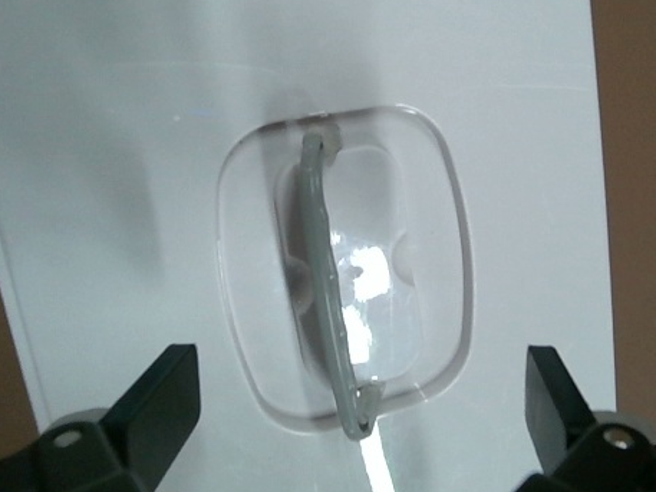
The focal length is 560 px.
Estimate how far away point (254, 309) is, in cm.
23.3
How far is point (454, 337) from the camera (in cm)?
25.5
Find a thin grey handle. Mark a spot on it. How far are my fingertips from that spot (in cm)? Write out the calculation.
Where the fingertips would meet: pixel (363, 381), depth ≈ 16.4 cm
Thin grey handle: pixel (358, 402), depth ≈ 24.3 cm
Ahead = object depth − fingertip depth = 24.3 − 16.4 = 7.9 cm
Right of the fingertips ≈ -0.8 cm
Down from the fingertips ≈ 3.9 cm
Total distance = √(ahead² + right² + down²) = √(7.9² + (-0.8)² + 3.9²) = 8.8 cm
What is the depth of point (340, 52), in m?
0.223
